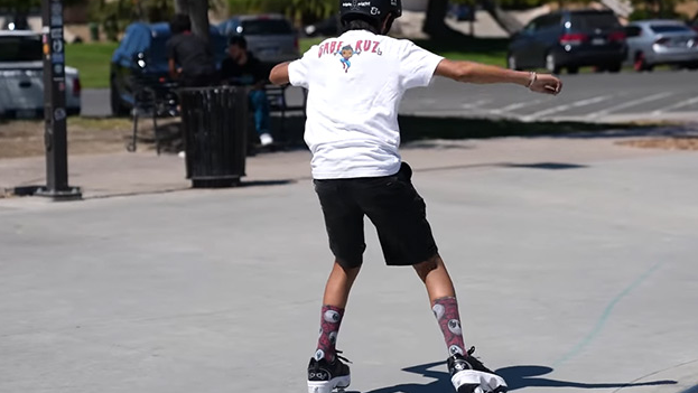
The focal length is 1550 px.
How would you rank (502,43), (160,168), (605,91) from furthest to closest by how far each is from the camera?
1. (502,43)
2. (605,91)
3. (160,168)

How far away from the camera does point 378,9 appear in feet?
21.2

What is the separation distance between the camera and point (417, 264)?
6.56 metres

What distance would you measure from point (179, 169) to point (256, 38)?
28.0 m

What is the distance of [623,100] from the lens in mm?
29289

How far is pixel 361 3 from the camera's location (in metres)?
6.46

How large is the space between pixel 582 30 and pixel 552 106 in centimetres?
1222

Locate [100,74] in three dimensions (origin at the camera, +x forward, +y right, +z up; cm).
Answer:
(4239, -680, 334)

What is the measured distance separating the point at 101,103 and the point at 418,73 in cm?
2529

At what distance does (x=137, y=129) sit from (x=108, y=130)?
2.29ft

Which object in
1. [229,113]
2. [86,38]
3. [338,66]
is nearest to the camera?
[338,66]

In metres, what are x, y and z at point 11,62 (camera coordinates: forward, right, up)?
(23.25, -5.05, 2.01)

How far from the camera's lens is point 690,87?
3200 centimetres

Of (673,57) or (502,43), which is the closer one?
(673,57)

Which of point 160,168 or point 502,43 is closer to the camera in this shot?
point 160,168

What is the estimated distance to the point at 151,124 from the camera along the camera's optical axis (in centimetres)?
2248

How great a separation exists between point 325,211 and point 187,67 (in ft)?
38.9

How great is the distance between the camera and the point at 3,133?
2081 cm

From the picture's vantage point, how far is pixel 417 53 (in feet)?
21.0

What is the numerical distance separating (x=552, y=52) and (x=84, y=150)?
73.2ft

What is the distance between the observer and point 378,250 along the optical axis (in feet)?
36.7

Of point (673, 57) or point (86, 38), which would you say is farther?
point (86, 38)

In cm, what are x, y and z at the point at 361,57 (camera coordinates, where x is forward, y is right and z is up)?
(642, 5, 58)
